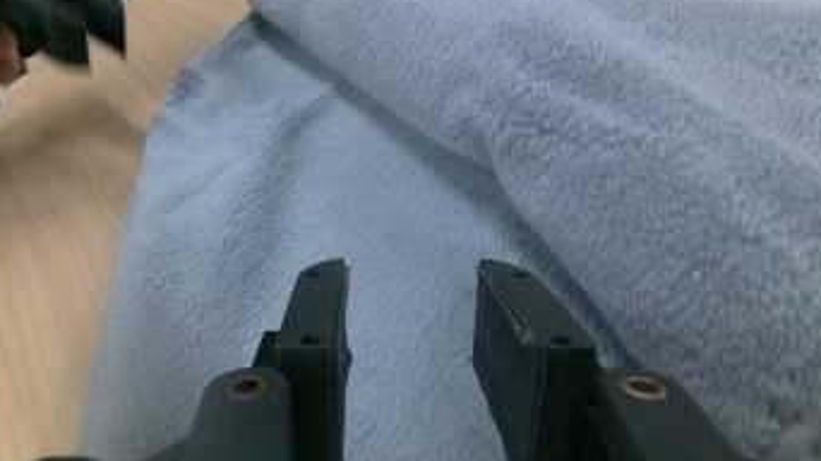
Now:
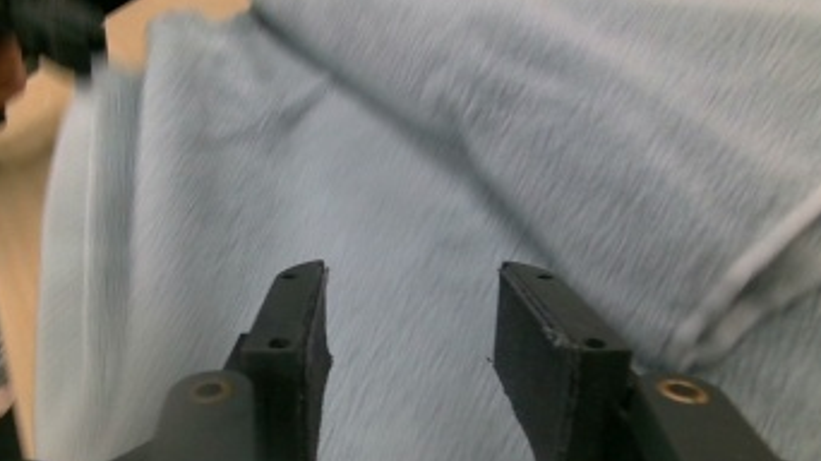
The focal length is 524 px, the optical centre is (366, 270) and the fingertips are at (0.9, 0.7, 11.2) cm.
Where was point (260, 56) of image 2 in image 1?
[261, 61]
